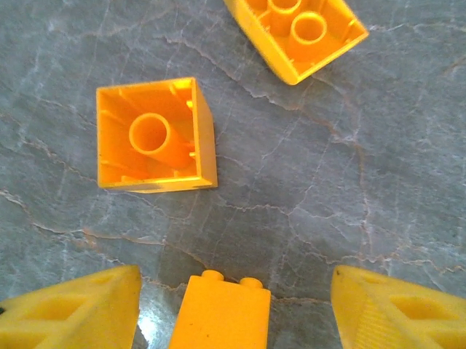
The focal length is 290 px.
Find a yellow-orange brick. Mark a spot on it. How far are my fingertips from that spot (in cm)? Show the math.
Where the fingertips would meet: at (237, 279), depth ≈ 9.3 cm
Yellow-orange brick: at (222, 317), depth ≈ 9.9 cm
Ahead = object depth − fingertip depth = 9.9 − 9.3 = 0.6 cm
Right of the fingertips ≈ -0.5 cm
Down from the fingertips ≈ 1.6 cm
Straight-line distance = √(ahead² + right² + down²) = √(0.6² + (-0.5)² + 1.6²) = 1.8 cm
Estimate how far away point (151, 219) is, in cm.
12.6
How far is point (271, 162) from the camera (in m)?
0.125
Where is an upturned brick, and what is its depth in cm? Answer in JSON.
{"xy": [155, 134], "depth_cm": 9.6}
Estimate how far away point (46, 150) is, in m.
0.133
